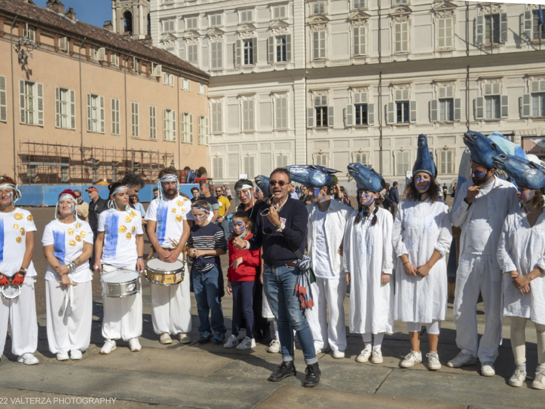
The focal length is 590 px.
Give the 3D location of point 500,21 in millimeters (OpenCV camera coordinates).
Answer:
(14325, -11483, 36963)

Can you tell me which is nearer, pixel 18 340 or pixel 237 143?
pixel 18 340

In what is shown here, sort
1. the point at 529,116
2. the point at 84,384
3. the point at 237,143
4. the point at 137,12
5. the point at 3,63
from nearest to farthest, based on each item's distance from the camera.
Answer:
1. the point at 84,384
2. the point at 3,63
3. the point at 529,116
4. the point at 237,143
5. the point at 137,12

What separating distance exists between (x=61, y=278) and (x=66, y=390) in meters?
1.43

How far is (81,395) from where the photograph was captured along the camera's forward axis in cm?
503

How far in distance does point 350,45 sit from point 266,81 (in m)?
6.40

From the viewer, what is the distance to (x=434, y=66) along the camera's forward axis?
3855 cm

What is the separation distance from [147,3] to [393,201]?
4597 centimetres

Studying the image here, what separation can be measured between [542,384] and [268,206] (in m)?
2.77

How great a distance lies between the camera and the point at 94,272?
12515 millimetres

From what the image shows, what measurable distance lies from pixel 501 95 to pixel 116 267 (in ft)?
116

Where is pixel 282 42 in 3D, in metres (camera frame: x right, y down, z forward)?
(0.72, -11.40, 41.56)

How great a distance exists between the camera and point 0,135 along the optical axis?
28.3 metres

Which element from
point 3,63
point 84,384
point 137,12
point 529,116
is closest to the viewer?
point 84,384

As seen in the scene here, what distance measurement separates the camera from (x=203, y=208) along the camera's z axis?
673cm

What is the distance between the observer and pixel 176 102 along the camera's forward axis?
1612 inches

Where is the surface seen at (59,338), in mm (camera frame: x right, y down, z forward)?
(-2248, 1410, 6279)

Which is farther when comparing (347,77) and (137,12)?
(137,12)

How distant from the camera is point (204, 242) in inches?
265

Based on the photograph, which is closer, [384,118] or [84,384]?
[84,384]

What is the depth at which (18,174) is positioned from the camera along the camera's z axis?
29251 mm

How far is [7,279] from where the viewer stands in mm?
6048

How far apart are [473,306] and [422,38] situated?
3602cm
